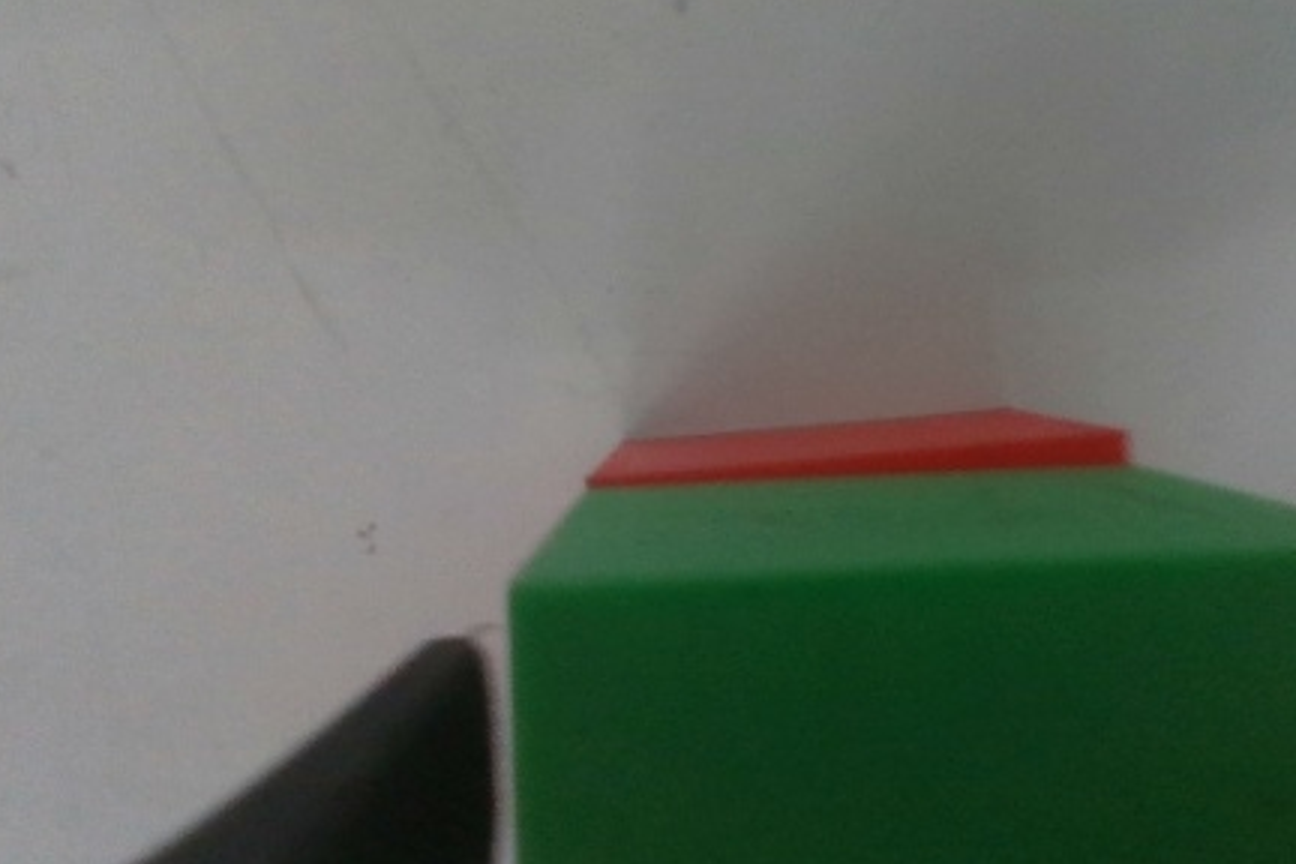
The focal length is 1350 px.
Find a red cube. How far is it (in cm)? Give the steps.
Position in the image: (868, 451)
Edge pixels: (609, 457), (1127, 434)
Size in the image = √((1127 − 609)² + (457 − 434)²) = 519 px
Physical size ≈ 6.4 cm
Depth = focal length × physical size ÷ size in the image = 1350 × 6.4 ÷ 519 = 16.6 cm
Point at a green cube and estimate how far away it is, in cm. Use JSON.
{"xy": [973, 709], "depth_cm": 7.2}
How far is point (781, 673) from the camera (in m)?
0.071
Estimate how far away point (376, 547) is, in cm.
16.8
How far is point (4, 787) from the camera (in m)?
0.166
